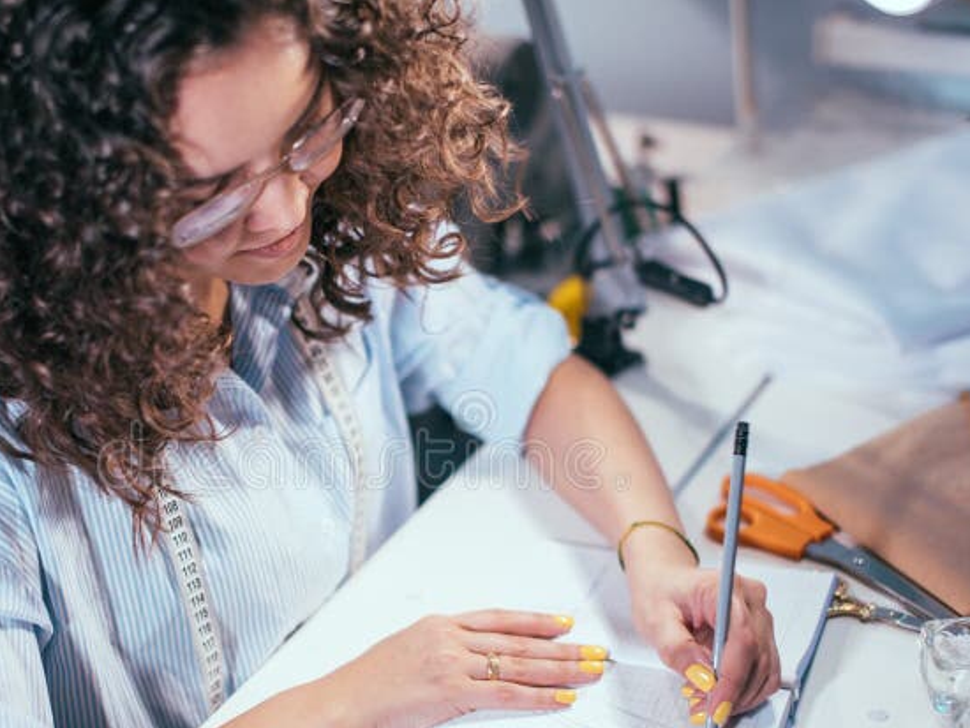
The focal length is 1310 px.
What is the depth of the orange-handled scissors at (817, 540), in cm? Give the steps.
Edges: (706, 520), (956, 613)
Physical span across the view ≈ 22.2 cm
Span in pixels = sqrt((956 - 706)^2 + (613 - 520)^2) = 267 px
Depth = focal length * physical span / span in pixels = 1310 * 22.2 / 267 = 108.9 cm
